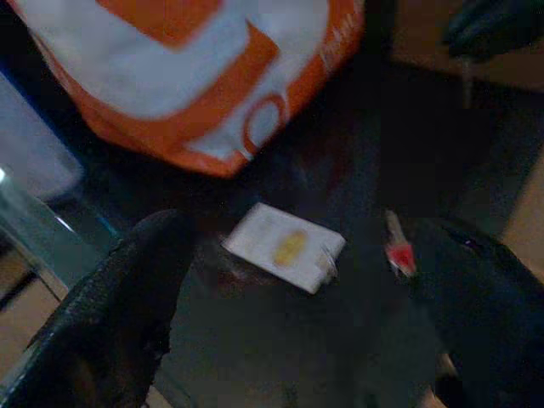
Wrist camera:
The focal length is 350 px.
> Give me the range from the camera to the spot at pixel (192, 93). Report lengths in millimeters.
258
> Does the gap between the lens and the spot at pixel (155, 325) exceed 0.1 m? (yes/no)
no
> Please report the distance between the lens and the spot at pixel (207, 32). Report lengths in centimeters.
23.4
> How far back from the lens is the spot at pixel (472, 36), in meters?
0.161
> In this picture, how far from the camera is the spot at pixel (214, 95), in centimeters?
26.9
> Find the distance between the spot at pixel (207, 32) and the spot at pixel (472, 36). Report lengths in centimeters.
16.1
